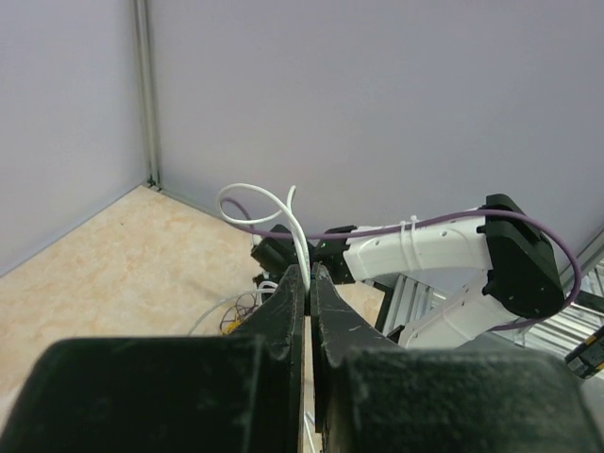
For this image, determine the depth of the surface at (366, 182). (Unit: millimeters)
810 millimeters

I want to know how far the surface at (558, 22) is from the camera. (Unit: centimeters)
53.7 centimeters

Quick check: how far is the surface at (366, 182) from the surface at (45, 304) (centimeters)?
68.2 centimeters

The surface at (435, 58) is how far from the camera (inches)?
24.6 inches

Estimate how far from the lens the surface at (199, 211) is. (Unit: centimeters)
96.7 centimeters

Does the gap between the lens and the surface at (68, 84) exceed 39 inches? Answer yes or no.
No

